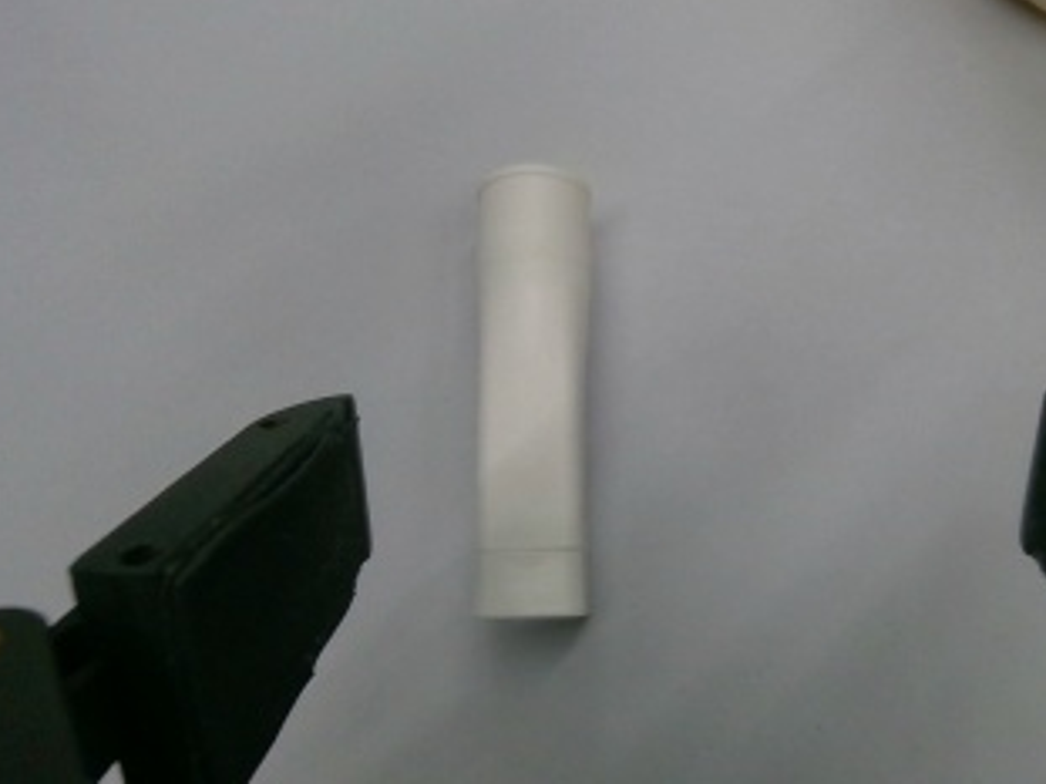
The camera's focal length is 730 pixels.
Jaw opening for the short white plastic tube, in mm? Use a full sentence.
The width of the short white plastic tube is 20mm.
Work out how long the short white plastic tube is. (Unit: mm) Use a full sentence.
The longest side of the short white plastic tube is approximately 87mm.
